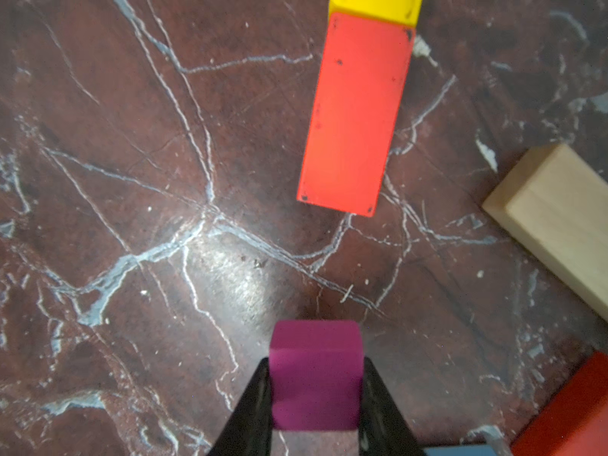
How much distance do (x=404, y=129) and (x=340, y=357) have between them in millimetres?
83

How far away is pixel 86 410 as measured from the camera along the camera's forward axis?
13.3 centimetres

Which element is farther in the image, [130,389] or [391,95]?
[130,389]

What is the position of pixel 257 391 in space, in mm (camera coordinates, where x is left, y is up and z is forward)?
(14, -45, 77)

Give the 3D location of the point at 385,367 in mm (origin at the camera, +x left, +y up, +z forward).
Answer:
(-38, -61, 119)

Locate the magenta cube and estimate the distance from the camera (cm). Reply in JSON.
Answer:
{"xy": [316, 344], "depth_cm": 8.3}

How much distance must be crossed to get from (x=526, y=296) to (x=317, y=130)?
0.114 meters

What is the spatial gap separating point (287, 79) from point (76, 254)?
11.8 centimetres

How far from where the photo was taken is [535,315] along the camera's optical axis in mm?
111

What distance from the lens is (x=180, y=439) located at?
133 mm

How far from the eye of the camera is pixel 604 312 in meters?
0.102

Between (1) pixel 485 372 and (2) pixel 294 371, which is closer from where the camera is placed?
(2) pixel 294 371

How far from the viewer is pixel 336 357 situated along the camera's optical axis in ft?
0.262

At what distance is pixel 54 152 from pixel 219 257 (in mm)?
81

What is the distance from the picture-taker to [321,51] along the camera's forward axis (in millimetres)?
99

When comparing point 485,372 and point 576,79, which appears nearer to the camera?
point 576,79

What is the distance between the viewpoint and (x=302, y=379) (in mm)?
82

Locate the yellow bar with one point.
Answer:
(373, 10)

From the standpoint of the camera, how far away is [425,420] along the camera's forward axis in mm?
123
